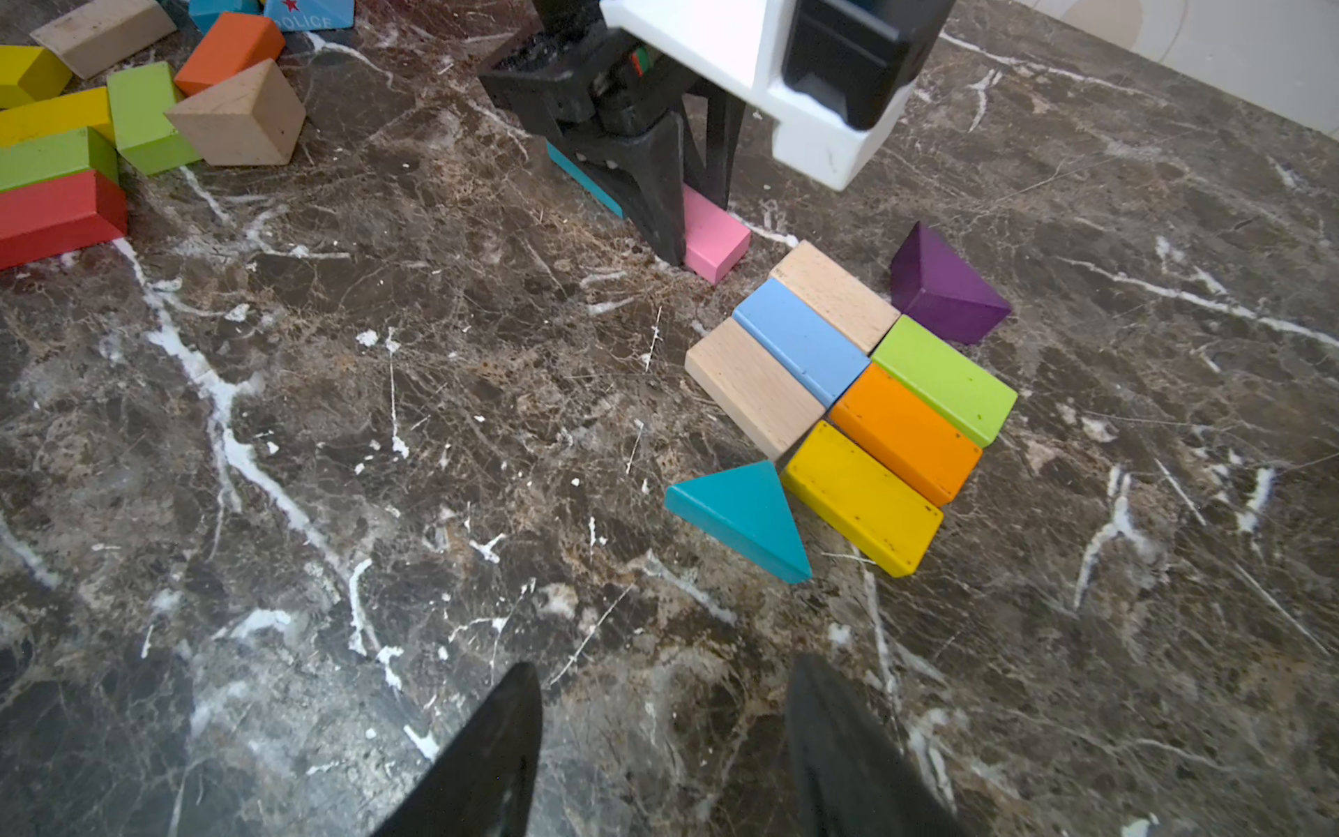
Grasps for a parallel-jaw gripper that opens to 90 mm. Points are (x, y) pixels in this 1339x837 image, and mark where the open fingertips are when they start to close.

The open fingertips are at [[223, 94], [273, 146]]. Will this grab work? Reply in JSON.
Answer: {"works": true}

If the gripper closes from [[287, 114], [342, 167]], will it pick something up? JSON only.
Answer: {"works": false, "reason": "misses"}

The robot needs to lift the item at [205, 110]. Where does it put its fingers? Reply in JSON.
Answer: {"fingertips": [[215, 81], [284, 160]]}

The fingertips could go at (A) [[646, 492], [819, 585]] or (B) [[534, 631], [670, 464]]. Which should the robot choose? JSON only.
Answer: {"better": "A", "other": "slips"}

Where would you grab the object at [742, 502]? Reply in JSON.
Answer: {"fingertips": [[690, 570], [782, 474]]}

